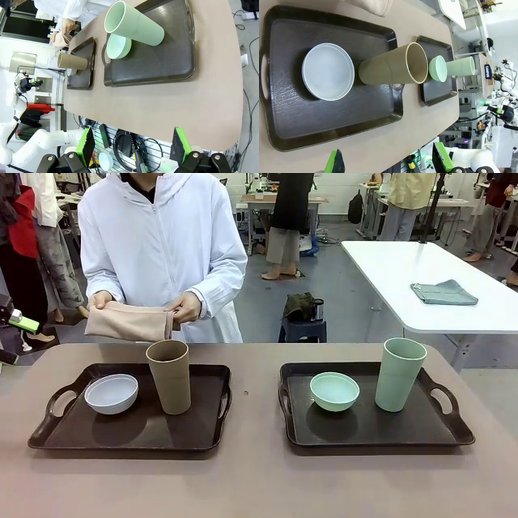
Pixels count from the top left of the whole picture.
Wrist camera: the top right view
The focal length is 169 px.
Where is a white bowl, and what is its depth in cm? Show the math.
Location: (328, 71)
Edge pixels: (327, 42), (327, 100)
Apparent size = 100 − 42 = 58 px
Real size ≈ 12.7 cm
Distance from the camera = focal length × real size / apparent size = 169 × 12.7 / 58 = 37.0 cm
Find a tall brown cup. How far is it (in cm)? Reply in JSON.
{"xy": [392, 65], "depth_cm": 36.1}
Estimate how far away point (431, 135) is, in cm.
74.6
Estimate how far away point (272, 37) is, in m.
0.28
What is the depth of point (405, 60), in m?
0.33
